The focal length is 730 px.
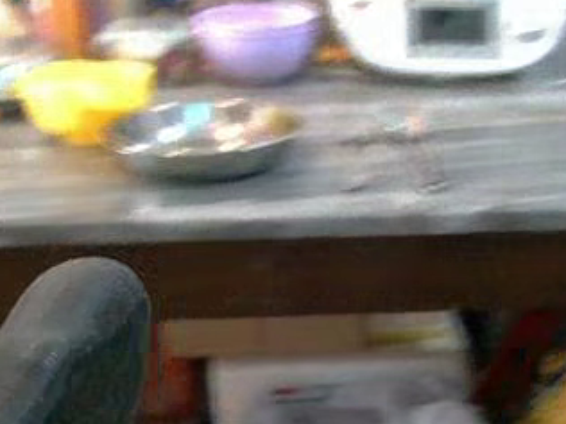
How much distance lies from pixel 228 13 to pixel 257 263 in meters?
0.463

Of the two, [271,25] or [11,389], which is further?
[271,25]

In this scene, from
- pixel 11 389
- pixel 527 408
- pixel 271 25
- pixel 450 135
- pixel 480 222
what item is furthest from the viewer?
pixel 527 408

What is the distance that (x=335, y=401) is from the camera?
1004 mm

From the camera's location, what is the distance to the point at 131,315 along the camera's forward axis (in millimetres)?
93

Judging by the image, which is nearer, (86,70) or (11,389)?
(11,389)

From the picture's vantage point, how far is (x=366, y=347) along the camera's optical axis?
1.088 meters

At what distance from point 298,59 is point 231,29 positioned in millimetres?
88

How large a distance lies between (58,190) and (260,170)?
14.7cm

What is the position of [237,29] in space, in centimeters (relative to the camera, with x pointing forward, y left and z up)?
(81.9, 4.8, 19.9)

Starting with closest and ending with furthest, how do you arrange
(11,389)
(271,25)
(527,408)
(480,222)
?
(11,389)
(480,222)
(271,25)
(527,408)

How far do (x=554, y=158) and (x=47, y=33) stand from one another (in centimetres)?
57.4

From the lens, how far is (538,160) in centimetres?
58.3

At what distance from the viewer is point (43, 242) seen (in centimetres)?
49.4

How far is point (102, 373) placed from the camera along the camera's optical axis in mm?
81

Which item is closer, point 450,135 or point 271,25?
point 450,135

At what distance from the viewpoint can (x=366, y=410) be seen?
984mm

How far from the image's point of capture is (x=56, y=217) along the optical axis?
0.496 metres

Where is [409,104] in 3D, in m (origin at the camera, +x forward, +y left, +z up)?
(0.772, -0.134, 0.113)

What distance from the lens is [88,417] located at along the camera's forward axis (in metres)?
0.077

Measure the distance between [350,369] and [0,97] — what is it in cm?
58.8

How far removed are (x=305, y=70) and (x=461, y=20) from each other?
0.198 meters

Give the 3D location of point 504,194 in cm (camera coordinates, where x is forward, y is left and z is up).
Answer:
(51.5, -15.9, 1.3)
